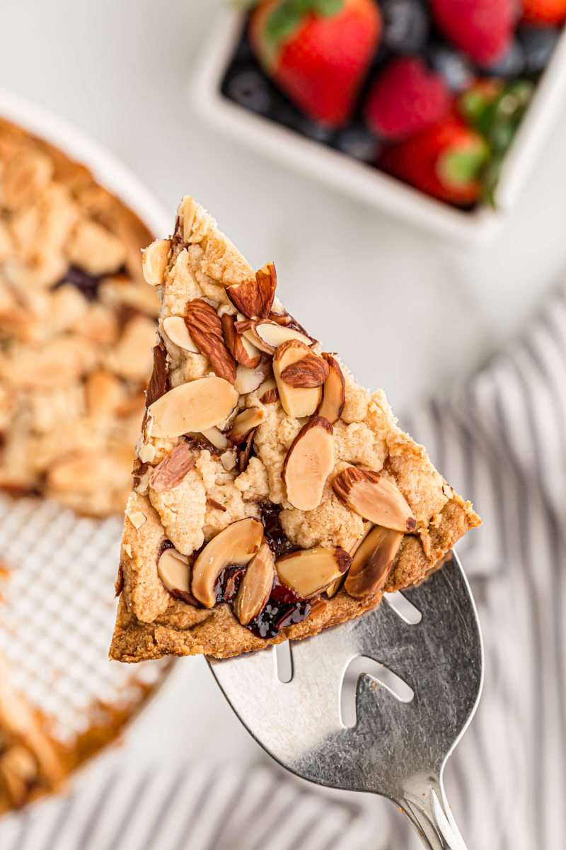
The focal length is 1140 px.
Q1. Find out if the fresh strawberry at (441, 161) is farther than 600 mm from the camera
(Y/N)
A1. N

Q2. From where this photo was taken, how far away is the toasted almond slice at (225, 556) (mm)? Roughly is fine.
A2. 250 mm

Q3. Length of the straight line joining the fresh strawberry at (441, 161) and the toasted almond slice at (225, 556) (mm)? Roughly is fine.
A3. 190 mm

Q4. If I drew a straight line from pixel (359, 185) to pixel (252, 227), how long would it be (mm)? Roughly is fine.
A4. 47 mm

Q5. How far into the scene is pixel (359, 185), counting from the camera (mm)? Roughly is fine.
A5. 389 mm

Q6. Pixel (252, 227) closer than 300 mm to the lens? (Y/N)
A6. N

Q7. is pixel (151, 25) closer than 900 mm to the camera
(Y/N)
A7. Y

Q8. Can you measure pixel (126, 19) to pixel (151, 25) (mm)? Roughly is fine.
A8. 9 mm

